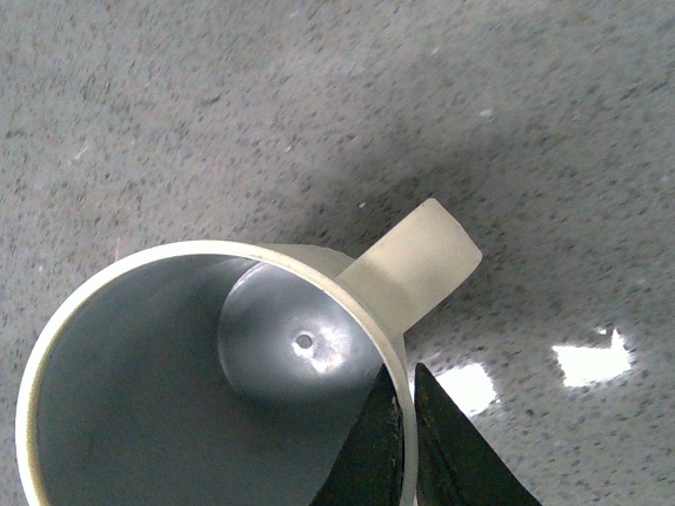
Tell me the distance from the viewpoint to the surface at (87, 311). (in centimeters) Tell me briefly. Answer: About 9 cm from the camera.
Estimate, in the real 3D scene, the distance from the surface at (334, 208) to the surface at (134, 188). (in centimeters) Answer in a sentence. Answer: That's roughly 11 cm.
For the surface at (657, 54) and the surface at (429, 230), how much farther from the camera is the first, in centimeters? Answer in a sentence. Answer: The surface at (657, 54) sits 7 cm further back.
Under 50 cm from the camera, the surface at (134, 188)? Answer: yep
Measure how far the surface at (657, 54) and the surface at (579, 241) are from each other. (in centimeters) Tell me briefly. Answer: ~8 cm
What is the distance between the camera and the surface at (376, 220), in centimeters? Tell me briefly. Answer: Roughly 21 cm from the viewpoint.
